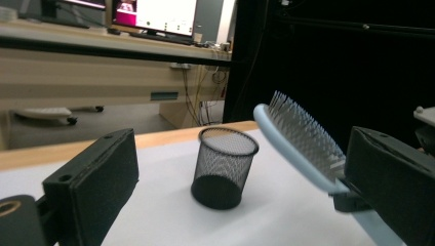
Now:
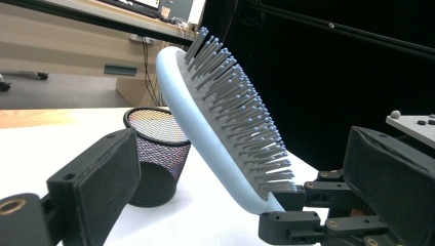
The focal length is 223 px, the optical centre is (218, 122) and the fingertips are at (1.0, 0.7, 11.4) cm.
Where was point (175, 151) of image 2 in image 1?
[242, 162]
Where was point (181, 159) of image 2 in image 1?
[246, 168]
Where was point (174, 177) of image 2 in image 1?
[240, 185]
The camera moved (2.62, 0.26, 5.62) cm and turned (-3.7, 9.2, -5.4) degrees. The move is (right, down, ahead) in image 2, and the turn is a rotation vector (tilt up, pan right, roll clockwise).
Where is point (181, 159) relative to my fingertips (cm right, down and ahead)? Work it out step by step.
In image 1: (246, 168)
Lens distortion: small
Without the rotation = (246, 168) rotated by (3.7, -9.2, 5.4) degrees = (206, 154)
Parallax in x = 206 − 181 = 25 px
Pixels from centre = 206 − 218 = -12 px
Depth = (focal length × move right − pixels from centre × move ahead) ÷ parallax = (223 × 2.62 − (-12) × 5.62) ÷ 25 = (584.26 − (-67.44)) ÷ 25 = 651.7 ÷ 25 = 26.1 cm
Right of the camera = (x − centre x) × depth ÷ focal length = (181 − 218) × 26.1 ÷ 223 = -4.3 cm
Down from the camera = (y − centre y) × depth ÷ focal length = (159 − 122) × 26.1 ÷ 223 = 4.3 cm
Offset = (right, down, depth) − fingertips = (-4.3, 4.3, 26.1) − (1.0, 0.7, 11.4) = (-5.3, 3.6, 14.7) cm
Between the fingers? no
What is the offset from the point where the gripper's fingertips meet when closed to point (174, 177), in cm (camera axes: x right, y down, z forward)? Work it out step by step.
In image 1: (240, 185)
Lens distortion: small
Without the rotation = (240, 185) rotated by (3.7, -9.2, 5.4) degrees = (199, 170)
Parallax in x = 199 − 174 = 25 px
Pixels from centre = 199 − 218 = -19 px
Depth = (focal length × move right − pixels from centre × move ahead) ÷ parallax = (223 × 2.62 − (-19) × 5.62) ÷ 25 = (584.26 − (-106.78)) ÷ 25 = 691.04 ÷ 25 = 27.6 cm
Right of the camera = (x − centre x) × depth ÷ focal length = (174 − 218) × 27.6 ÷ 223 = -5.4 cm
Down from the camera = (y − centre y) × depth ÷ focal length = (177 − 122) × 27.6 ÷ 223 = 6.8 cm
Offset = (right, down, depth) − fingertips = (-5.4, 6.8, 27.6) − (1.0, 0.7, 11.4) = (-6.4, 6.1, 16.2) cm
Between the fingers? no
